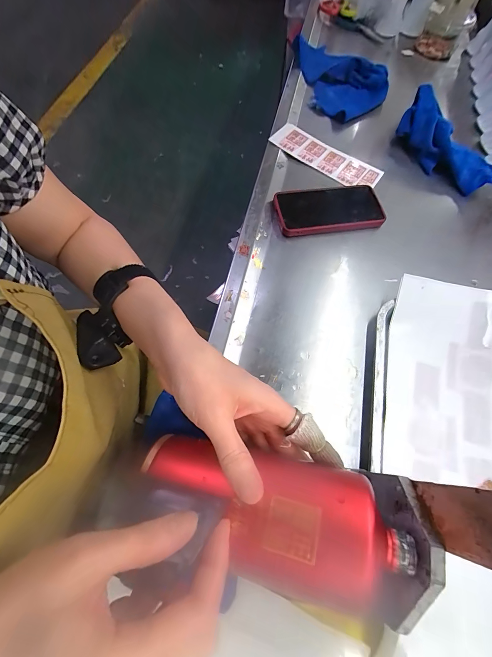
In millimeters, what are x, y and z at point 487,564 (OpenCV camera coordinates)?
(132, 129, 161)

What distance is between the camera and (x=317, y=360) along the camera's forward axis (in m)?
0.377

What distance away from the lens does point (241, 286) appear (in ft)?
1.337

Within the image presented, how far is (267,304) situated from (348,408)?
0.166 metres

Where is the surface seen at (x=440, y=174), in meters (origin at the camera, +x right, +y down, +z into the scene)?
(0.359, -0.284, 0.546)

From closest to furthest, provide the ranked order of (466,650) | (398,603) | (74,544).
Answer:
(74,544) → (398,603) → (466,650)

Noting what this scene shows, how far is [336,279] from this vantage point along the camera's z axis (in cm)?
42.8

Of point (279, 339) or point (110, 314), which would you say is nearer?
point (110, 314)

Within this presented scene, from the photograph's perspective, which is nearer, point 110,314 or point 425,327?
point 110,314

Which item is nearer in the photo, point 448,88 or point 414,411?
point 414,411

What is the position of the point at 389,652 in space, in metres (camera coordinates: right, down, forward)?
(0.115, 0.260, 0.237)

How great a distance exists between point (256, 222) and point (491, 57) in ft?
2.577

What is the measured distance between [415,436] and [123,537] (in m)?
0.326

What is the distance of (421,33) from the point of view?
29.63 inches

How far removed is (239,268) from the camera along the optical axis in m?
0.420

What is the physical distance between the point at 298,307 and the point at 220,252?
1.007 metres

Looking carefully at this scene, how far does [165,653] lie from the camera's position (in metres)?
0.136

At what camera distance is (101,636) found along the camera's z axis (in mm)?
133

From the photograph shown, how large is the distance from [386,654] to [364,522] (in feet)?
0.474

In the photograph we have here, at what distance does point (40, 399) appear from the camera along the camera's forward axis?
0.207m

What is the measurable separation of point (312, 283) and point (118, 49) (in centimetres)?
243.5

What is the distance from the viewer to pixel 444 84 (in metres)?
0.785

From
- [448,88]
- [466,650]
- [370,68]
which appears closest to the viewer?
[466,650]
